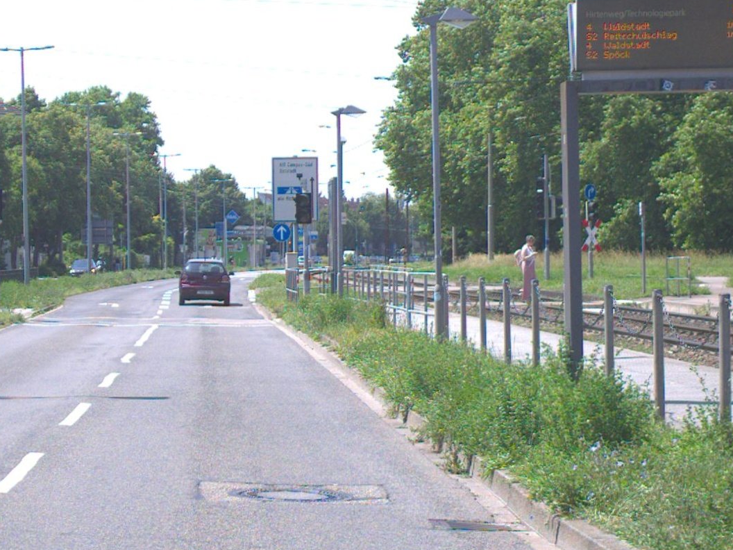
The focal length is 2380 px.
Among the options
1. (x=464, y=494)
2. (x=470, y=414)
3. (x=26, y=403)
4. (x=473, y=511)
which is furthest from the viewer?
(x=26, y=403)

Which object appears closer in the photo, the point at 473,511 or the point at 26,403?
the point at 473,511

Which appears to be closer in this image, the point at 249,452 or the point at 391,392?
the point at 249,452

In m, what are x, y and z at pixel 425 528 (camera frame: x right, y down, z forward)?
(0.35, 1.49, 14.09)

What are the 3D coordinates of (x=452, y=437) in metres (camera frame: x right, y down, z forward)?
(0.68, 1.27, 18.73)

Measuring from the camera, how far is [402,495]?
1593 cm

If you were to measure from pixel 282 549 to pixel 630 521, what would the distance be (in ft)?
6.16

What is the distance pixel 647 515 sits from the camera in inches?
497

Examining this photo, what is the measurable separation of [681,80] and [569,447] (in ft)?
18.7

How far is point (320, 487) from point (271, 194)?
200ft

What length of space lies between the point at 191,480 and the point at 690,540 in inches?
227

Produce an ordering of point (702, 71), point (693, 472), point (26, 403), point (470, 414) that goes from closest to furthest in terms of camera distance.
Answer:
point (693, 472) → point (470, 414) → point (702, 71) → point (26, 403)

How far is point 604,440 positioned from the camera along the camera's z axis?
48.0 feet

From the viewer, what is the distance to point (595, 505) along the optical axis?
12912 mm

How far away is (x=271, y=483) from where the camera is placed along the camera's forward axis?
16624mm

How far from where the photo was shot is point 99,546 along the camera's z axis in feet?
42.0

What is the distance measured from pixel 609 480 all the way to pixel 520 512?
1377 mm

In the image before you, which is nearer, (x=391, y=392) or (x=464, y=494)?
(x=464, y=494)

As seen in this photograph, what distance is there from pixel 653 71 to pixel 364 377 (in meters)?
11.6

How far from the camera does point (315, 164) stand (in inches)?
3043

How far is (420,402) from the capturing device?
2271 centimetres

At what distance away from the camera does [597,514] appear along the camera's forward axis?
12837 mm

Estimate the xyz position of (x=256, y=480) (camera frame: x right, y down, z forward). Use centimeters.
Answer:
(-78, 144, 1685)
